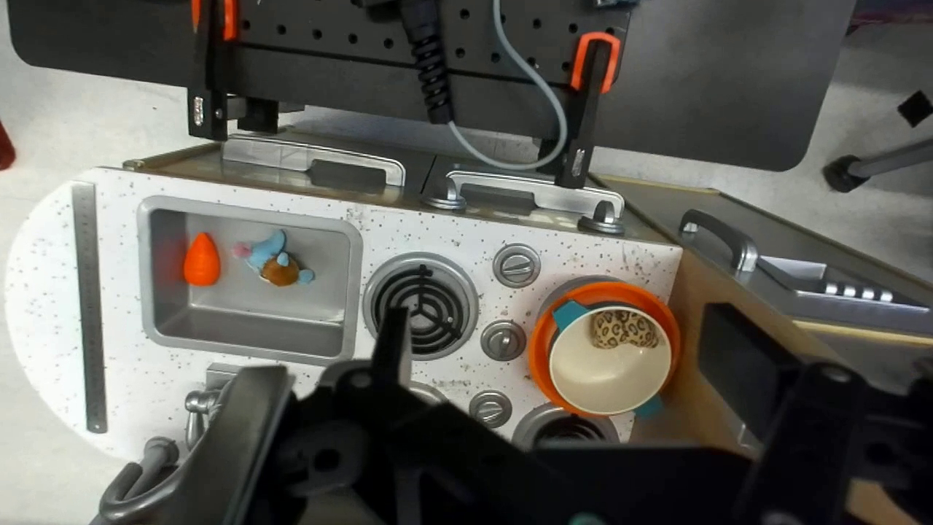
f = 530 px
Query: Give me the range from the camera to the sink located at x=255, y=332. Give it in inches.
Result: About 26.7 inches.
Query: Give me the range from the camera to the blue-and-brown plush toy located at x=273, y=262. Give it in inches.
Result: About 25.6 inches.
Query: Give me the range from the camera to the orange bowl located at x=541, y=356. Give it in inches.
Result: About 22.9 inches.
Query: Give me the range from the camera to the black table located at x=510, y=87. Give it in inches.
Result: About 15.3 inches.
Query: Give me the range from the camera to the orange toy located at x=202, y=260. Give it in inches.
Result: About 26.4 inches.
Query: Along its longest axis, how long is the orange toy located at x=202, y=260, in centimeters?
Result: I'd say 6.9 centimeters.
